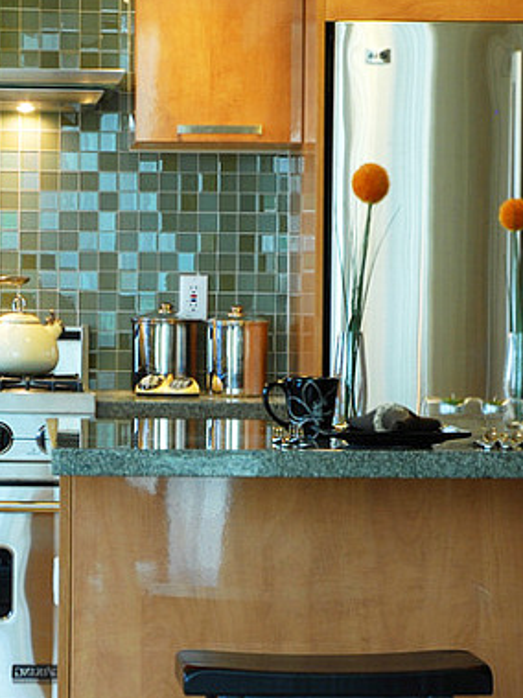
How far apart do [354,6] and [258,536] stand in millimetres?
1924

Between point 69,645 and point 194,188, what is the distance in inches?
91.6

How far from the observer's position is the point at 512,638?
2.85 m

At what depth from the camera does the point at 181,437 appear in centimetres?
281

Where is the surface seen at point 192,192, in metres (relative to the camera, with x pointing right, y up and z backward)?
(-0.20, 0.45, -4.89)

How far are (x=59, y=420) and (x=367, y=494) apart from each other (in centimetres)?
147

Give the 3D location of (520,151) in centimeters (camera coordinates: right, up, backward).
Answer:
(64, 49, -426)

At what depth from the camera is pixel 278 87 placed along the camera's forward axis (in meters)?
4.54

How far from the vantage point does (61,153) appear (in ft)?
15.9

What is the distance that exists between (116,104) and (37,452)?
122 centimetres

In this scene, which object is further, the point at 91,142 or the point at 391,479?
the point at 91,142

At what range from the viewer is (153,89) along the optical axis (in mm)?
4517

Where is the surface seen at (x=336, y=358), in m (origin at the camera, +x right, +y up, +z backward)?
(0.19, -0.02, -4.35)

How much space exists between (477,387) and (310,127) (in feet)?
2.68

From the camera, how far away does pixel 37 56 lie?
4.78 meters

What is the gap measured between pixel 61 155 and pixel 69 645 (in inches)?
92.3

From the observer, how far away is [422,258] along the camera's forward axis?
426 centimetres

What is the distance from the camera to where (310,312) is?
14.6 feet

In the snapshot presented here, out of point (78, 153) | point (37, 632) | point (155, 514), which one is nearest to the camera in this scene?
point (155, 514)

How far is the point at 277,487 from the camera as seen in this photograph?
9.20ft

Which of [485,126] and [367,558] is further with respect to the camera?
[485,126]

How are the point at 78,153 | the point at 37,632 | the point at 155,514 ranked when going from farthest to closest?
the point at 78,153 > the point at 37,632 > the point at 155,514
